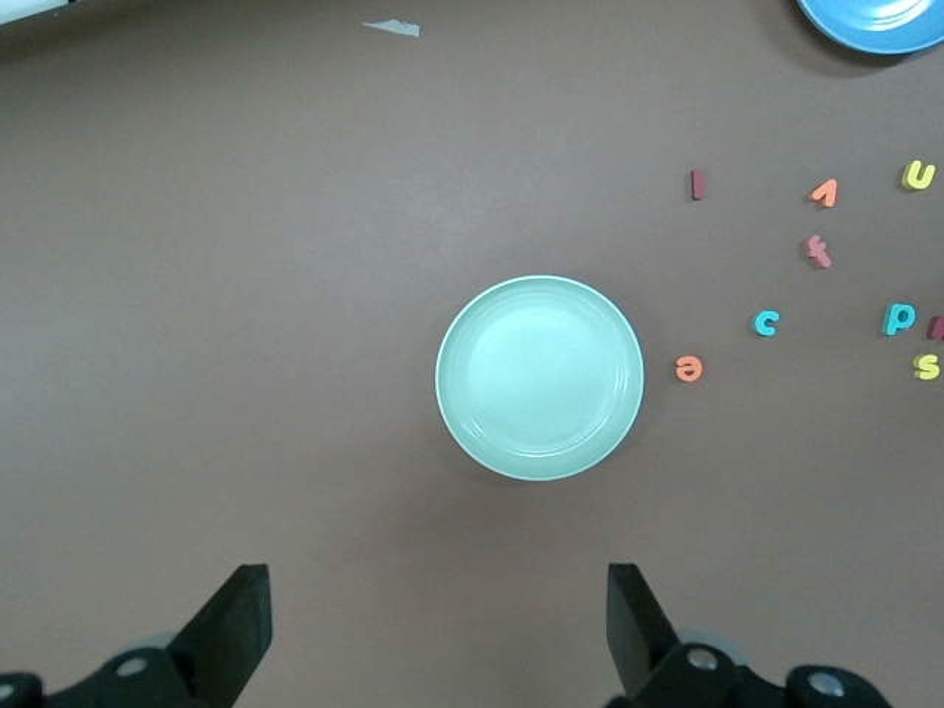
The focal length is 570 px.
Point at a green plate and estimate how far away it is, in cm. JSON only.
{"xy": [539, 365], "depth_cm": 56.1}
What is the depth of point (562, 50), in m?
0.534
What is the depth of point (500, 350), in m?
0.560
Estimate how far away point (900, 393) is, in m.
0.569
